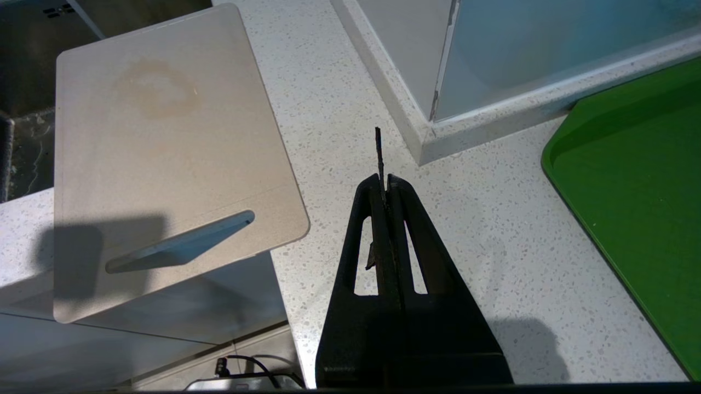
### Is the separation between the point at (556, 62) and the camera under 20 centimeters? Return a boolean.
False

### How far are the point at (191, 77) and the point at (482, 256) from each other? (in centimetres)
40.3 centimeters.

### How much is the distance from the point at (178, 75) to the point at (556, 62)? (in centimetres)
43.4 centimeters.

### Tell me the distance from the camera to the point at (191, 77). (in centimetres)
44.7 centimeters.

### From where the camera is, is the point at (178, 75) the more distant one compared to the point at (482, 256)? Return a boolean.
True

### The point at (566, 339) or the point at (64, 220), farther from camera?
The point at (64, 220).

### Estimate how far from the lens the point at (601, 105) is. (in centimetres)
37.1 centimeters.

